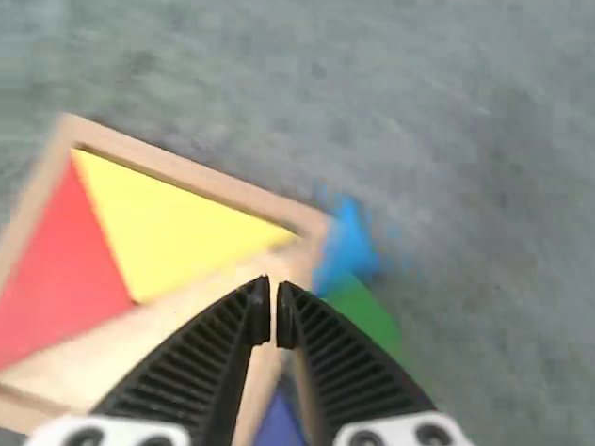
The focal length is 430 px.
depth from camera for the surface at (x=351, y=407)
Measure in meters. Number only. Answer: 0.084
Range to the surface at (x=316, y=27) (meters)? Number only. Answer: 0.203
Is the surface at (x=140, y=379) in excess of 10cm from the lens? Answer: No
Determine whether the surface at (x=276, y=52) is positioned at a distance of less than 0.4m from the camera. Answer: Yes
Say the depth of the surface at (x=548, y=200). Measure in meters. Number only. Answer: 0.211
